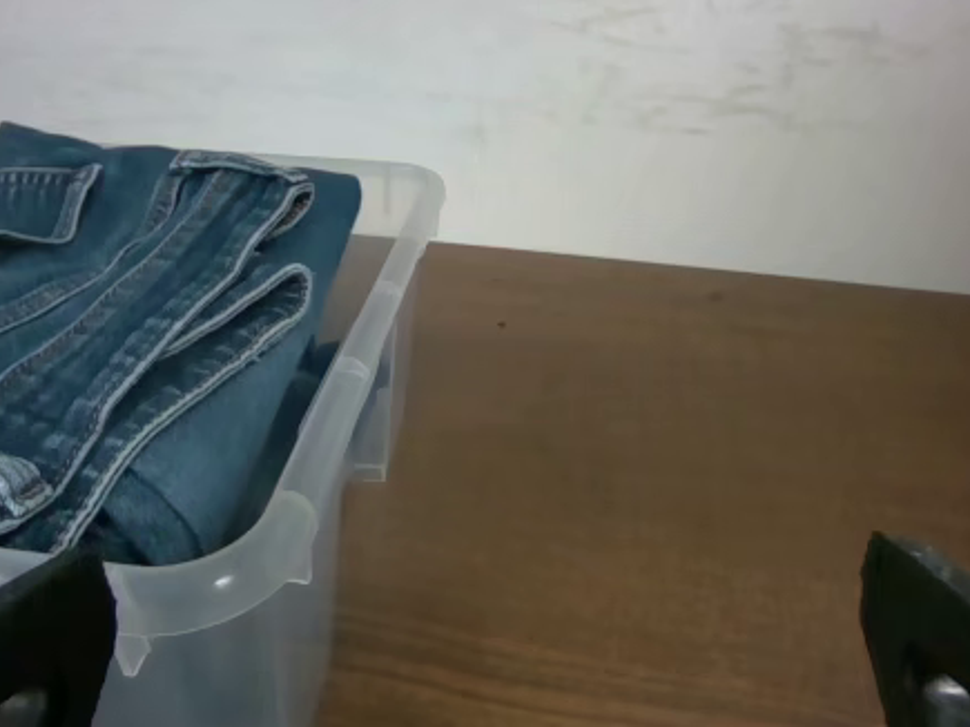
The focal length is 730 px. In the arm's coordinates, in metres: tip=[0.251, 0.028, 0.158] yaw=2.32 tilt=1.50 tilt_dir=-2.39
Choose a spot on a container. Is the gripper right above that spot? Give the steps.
Container: pixel (226, 616)
Going straight down, the gripper lands: below the picture
Gap right in the picture ≈ -0.042 m
Gap up in the picture ≈ 0.027 m
Picture right, in the arm's axes = (cos(yaw), sin(yaw)) = (cos(2.32), sin(2.32)) = (-0.681, 0.732)
Picture up, in the arm's axes = (-sin(yaw), cos(yaw)) = (-0.732, -0.681)
Move = gap right × picture right + gap up × picture up = -0.042 × (-0.681, 0.732) + 0.027 × (-0.732, -0.681) = (0.009, -0.049) m
New position = tip + move = (0.251, 0.028) + (0.009, -0.049) = (0.260, -0.021) m
Distance to move = √(0.009² + (-0.049)²) = 0.050 m
Lined up (within 0.02 m)? 0.050 ≥ 0.02, so no
